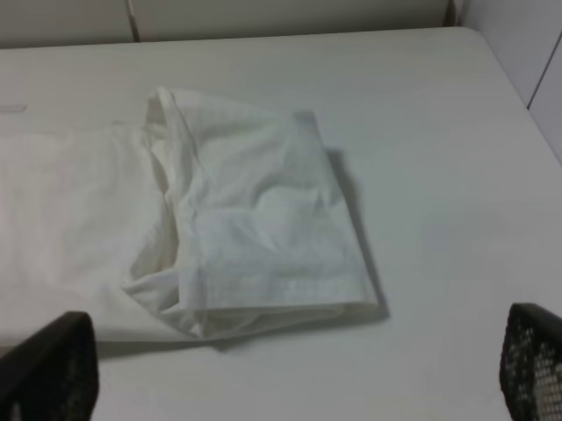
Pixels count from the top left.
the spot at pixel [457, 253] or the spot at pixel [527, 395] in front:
spot at pixel [527, 395]
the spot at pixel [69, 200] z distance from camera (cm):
49
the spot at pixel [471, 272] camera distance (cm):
45
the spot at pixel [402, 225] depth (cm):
48
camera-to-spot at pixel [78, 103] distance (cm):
60
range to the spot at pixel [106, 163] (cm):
52
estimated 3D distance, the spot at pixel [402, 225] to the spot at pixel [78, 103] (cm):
38
